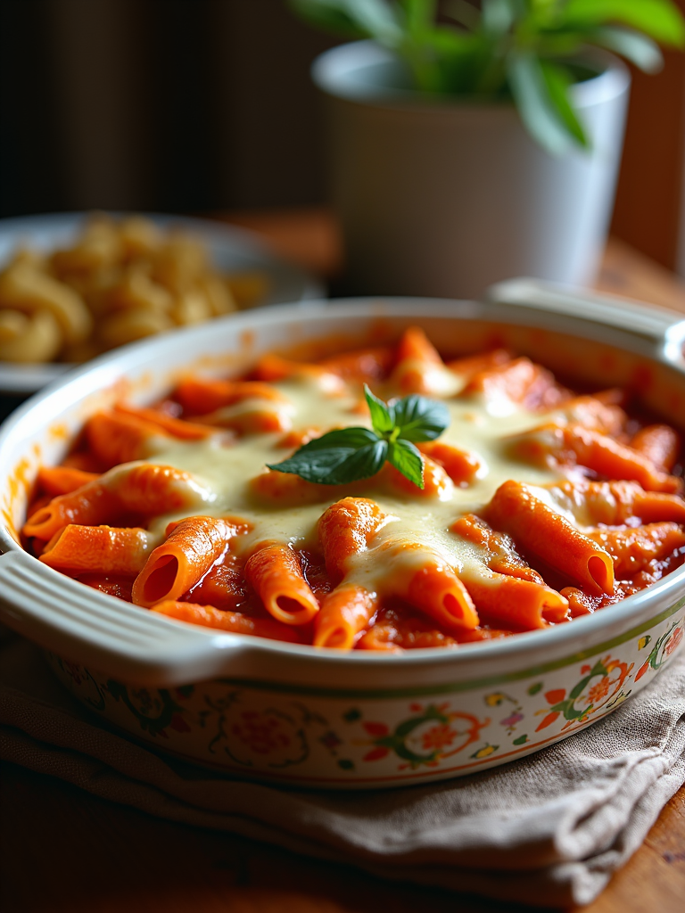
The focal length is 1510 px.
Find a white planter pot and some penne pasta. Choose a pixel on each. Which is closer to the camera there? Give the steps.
White planter pot: pixel (463, 181), depth: about 71.6 cm
Penne pasta: pixel (226, 621), depth: about 45.4 cm
Compare the depths: 45.4 < 71.6
Closer to the camera: penne pasta
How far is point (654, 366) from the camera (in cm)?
59.4
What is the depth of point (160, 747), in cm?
45.6
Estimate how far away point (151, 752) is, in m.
0.457
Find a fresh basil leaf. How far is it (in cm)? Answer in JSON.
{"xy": [337, 457], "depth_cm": 50.0}
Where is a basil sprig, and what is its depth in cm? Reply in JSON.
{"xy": [372, 445], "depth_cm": 50.1}
